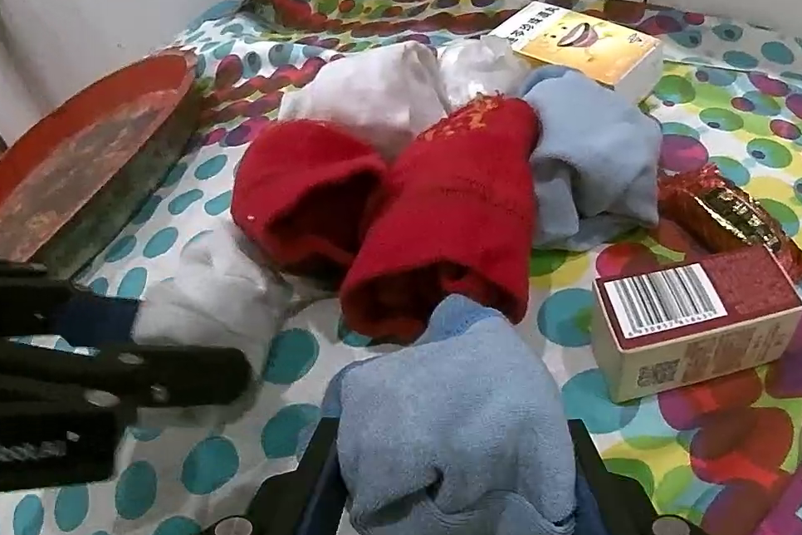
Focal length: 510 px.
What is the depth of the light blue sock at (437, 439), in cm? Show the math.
Actual size: about 4.6 cm
Edge pixels: (340, 465), (562, 406)
Size in the image = sqrt((562 - 340)^2 + (465 - 406)^2) = 230 px
Depth = focal length * actual size / size in the image = 510 * 4.6 / 230 = 10.2 cm
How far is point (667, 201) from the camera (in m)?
0.188
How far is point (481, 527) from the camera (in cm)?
9.2
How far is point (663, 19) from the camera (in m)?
0.301
